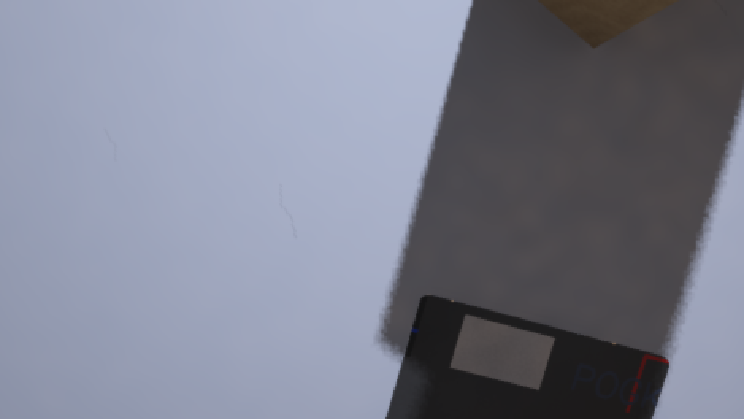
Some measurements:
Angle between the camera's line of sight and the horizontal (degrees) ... 87
